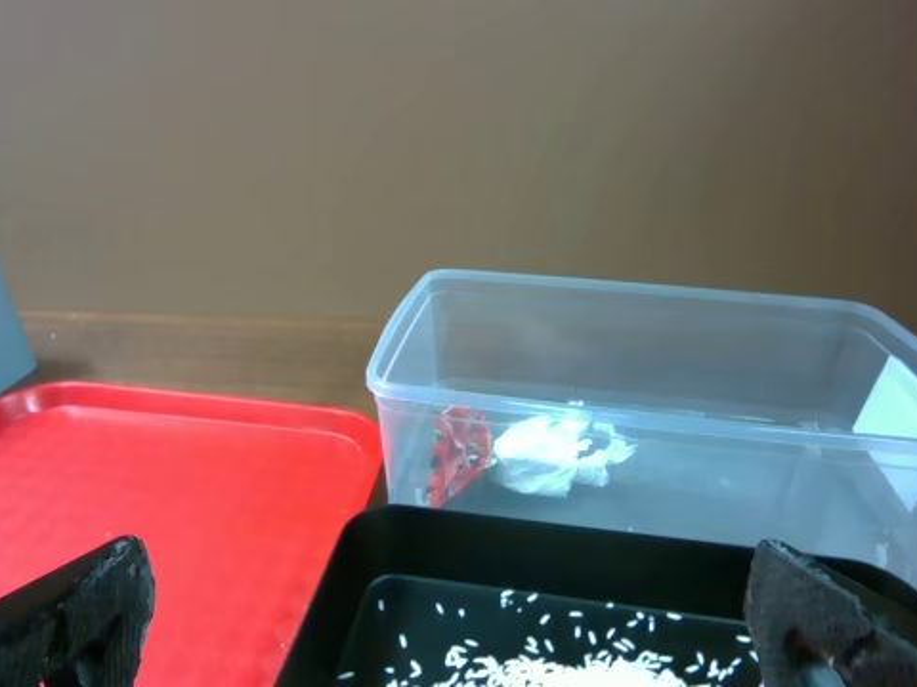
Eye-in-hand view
the black tray located at 419,560 horizontal side vs hand = Left
the red serving tray located at 232,478 horizontal side vs hand = Left
distance from camera to the red serving tray located at 232,478 = 40.1 cm
TCP to the black tray located at 419,560 along tool axis = 17.9 cm
